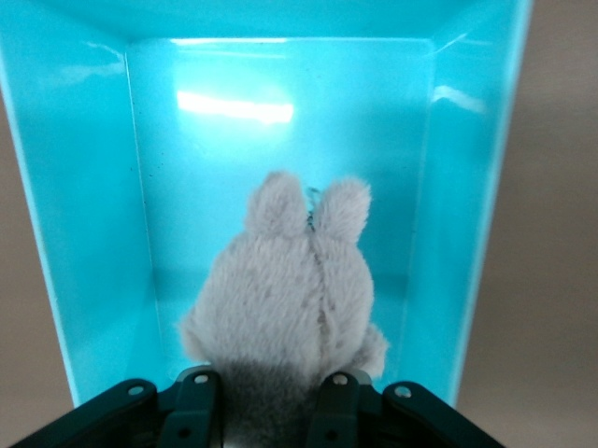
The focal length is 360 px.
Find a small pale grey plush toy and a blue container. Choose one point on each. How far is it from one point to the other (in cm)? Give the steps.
Small pale grey plush toy: pixel (278, 317), depth: about 12.0 cm
Blue container: pixel (154, 109), depth: about 26.8 cm
Gap in the image plane: about 15.6 cm
Depth gap = 26.8 - 12.0 = 14.8 cm
Total distance = sqrt(gap in the image plane^2 + depth gap^2) = sqrt(15.6^2 + 14.8^2) = 21.5 cm
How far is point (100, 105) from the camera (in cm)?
23.6
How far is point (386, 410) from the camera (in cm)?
10.7
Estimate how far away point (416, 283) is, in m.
0.285
